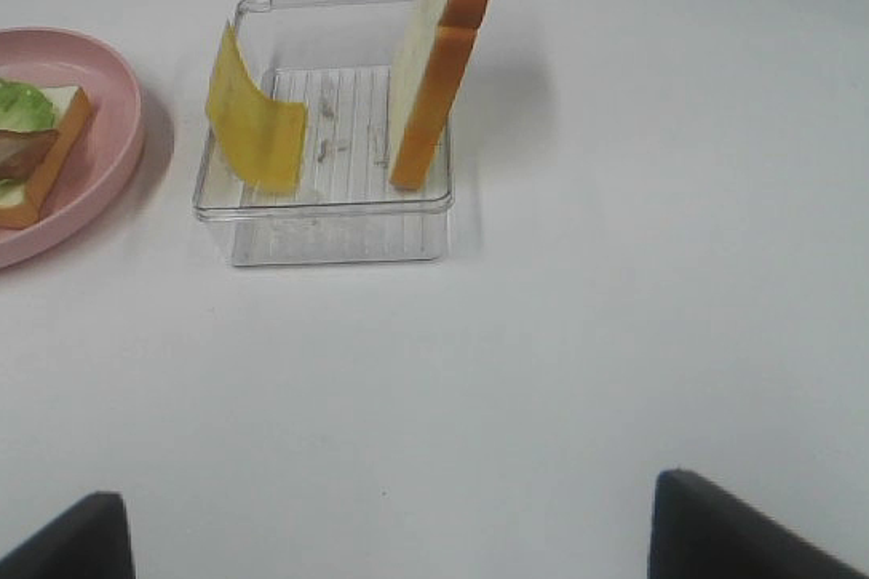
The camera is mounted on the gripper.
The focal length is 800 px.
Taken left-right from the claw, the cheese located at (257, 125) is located seven centimetres to the left.
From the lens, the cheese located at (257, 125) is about forty-nine centimetres away.
